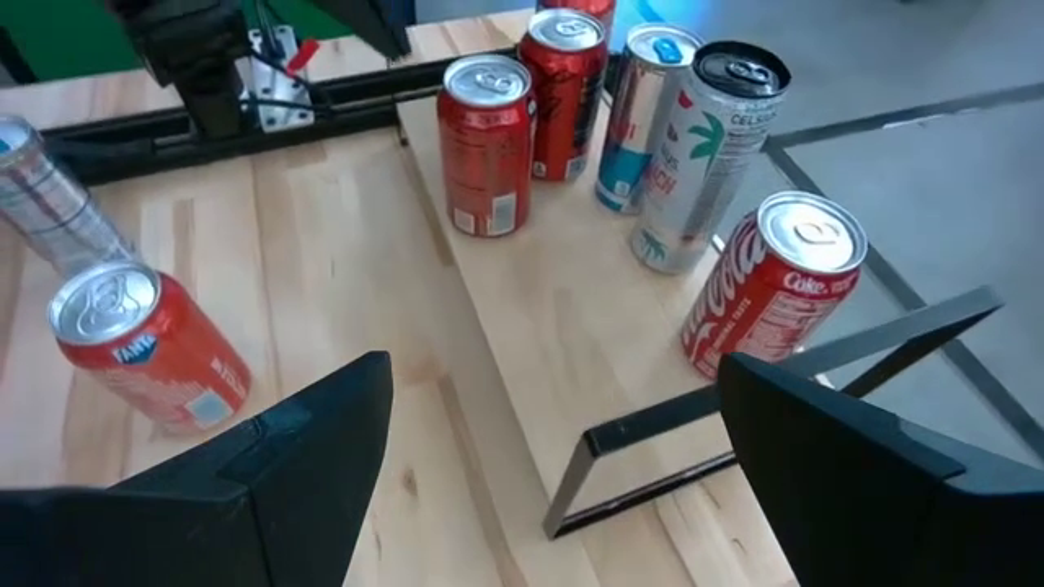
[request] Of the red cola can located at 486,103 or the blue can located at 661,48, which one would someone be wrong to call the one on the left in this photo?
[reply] the blue can
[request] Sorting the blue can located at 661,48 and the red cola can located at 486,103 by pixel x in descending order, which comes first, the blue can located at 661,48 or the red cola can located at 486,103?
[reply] the blue can
